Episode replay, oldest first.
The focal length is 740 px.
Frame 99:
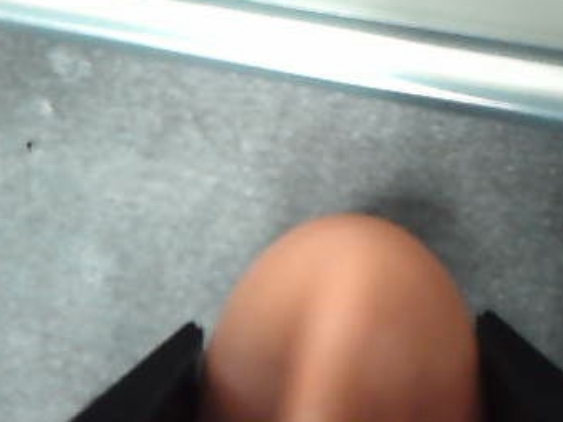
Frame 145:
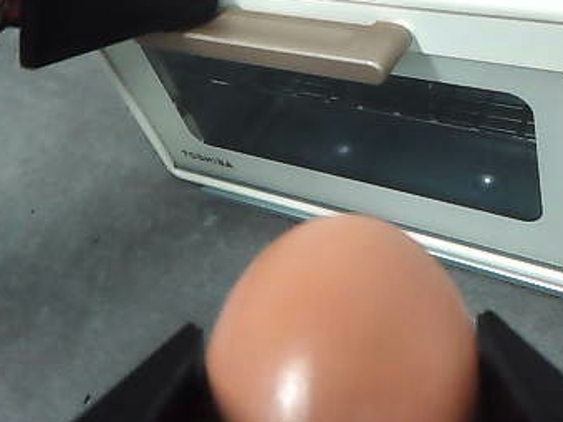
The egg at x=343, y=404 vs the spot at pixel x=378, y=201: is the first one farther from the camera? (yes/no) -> no
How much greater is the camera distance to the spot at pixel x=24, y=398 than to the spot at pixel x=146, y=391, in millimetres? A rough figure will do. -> 381 mm
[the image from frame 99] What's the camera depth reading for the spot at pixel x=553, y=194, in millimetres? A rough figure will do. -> 137 mm
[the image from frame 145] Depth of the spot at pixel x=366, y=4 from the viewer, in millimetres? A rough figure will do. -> 296 mm
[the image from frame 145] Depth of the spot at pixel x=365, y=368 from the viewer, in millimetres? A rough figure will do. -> 94 mm
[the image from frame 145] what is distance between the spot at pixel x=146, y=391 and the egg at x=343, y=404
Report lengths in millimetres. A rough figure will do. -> 25 mm
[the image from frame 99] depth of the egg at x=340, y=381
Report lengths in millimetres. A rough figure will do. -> 92 mm
